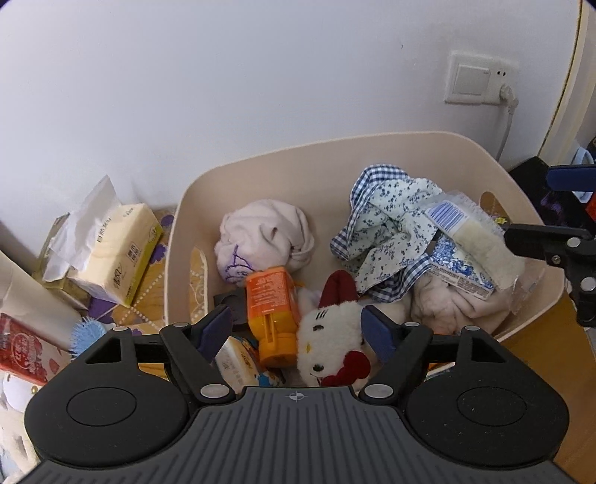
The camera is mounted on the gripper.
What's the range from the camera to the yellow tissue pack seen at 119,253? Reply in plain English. From the viewpoint of this photo, the yellow tissue pack seen at 119,253 is 27.6 cm away.
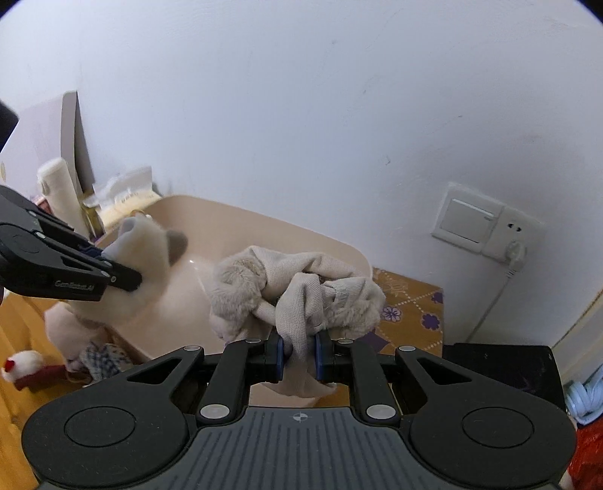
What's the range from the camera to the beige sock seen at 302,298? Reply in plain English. From the viewpoint of this photo, the beige sock seen at 302,298 is 12.3 cm away.
